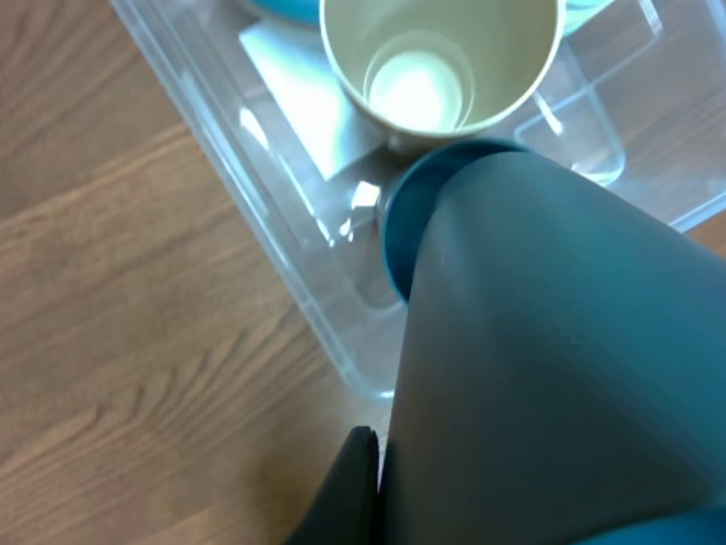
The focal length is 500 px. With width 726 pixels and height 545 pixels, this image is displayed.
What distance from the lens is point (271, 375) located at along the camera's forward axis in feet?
1.35

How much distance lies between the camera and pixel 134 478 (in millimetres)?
424

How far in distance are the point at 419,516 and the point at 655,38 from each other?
35.7 centimetres

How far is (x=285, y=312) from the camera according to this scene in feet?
1.33

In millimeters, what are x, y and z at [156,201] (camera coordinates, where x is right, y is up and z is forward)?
(-161, 55, 394)

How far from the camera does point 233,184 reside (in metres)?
0.26

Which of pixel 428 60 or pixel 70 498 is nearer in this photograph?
pixel 428 60

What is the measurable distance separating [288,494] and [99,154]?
1.033 ft

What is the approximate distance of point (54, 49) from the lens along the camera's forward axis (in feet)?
1.24

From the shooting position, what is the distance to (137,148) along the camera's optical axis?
1.275ft

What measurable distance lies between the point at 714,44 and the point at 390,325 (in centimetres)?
28.1

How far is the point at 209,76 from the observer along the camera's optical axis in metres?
0.38

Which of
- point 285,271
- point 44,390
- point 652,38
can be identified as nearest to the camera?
point 285,271

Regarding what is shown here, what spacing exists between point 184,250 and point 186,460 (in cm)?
17.7

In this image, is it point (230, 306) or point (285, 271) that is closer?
point (285, 271)

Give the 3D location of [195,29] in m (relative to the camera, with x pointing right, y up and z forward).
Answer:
(-0.125, 0.182, 0.376)

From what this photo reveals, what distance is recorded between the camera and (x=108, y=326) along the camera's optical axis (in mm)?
407

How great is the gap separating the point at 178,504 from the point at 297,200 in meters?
0.28

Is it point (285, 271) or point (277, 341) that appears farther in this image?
point (277, 341)

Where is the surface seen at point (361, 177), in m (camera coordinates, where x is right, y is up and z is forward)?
(-0.001, 0.075, 0.389)

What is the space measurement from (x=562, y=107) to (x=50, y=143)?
1.302 ft

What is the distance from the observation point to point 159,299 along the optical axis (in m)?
0.40

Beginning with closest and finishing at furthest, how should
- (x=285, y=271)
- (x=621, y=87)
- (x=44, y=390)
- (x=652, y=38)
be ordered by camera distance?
1. (x=285, y=271)
2. (x=652, y=38)
3. (x=621, y=87)
4. (x=44, y=390)
